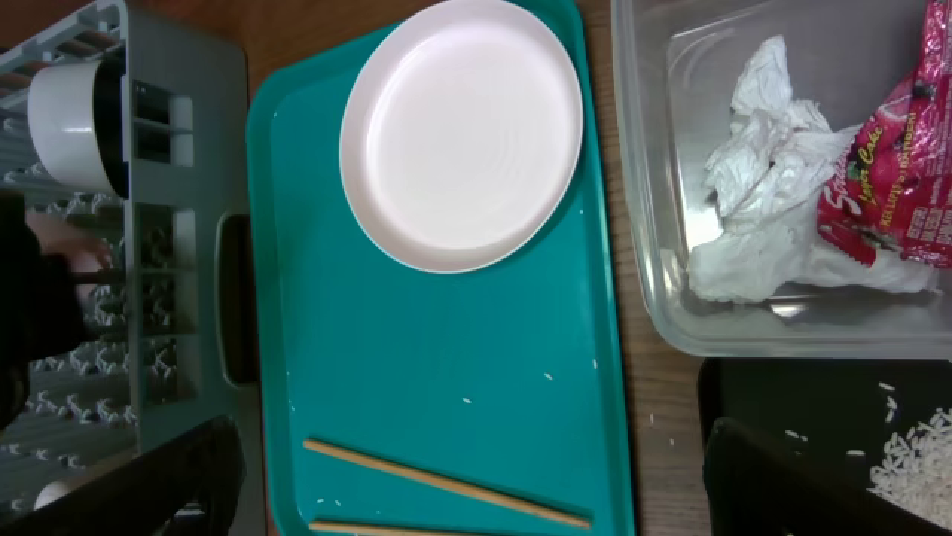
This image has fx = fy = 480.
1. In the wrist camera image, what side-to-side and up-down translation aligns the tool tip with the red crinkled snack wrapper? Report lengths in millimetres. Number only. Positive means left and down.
[-173, -15]
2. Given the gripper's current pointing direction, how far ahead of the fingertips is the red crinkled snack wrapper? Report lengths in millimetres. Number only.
123
